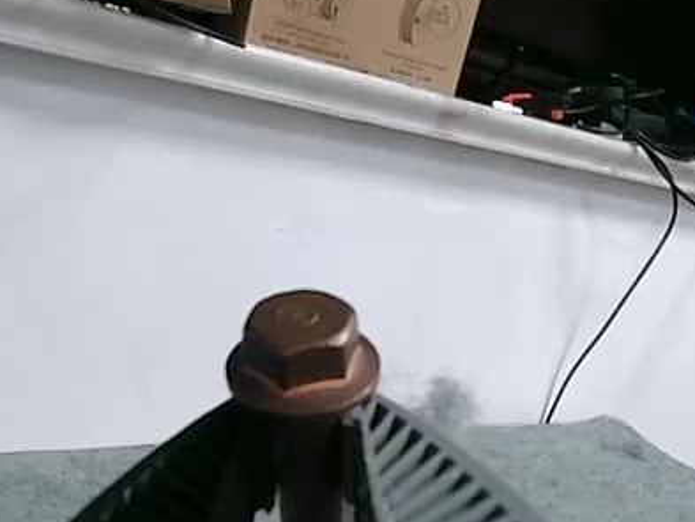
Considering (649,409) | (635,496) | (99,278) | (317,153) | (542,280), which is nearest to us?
(99,278)

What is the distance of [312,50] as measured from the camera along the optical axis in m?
0.634

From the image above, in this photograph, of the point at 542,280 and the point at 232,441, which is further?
the point at 542,280

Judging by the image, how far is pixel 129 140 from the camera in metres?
0.474

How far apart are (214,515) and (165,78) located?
1.330 feet

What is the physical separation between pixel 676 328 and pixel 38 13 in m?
0.769

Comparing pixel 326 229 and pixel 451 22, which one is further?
pixel 451 22

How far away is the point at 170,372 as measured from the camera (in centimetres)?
53.0

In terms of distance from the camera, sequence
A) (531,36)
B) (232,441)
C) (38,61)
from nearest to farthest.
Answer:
(232,441)
(38,61)
(531,36)

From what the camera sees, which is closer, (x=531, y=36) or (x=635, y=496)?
(x=635, y=496)

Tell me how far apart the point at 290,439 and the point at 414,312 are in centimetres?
55.0

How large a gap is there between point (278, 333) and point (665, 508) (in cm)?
61.3

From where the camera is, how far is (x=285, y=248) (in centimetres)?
56.2

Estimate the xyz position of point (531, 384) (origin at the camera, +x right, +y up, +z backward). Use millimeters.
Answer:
(183, -123, -793)

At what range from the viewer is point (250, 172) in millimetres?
531

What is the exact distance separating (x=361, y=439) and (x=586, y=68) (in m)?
1.173

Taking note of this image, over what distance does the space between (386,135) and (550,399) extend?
1.246 feet

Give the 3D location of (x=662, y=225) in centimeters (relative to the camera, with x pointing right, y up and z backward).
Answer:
(32.6, 3.6, -83.9)

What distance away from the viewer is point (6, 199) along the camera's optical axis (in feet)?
1.442

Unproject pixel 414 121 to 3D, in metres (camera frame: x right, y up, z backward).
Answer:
(0.051, 0.107, -0.615)

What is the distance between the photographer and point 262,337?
0.113m

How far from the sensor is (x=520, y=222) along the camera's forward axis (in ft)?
2.329

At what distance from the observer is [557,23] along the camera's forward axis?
113.5 centimetres
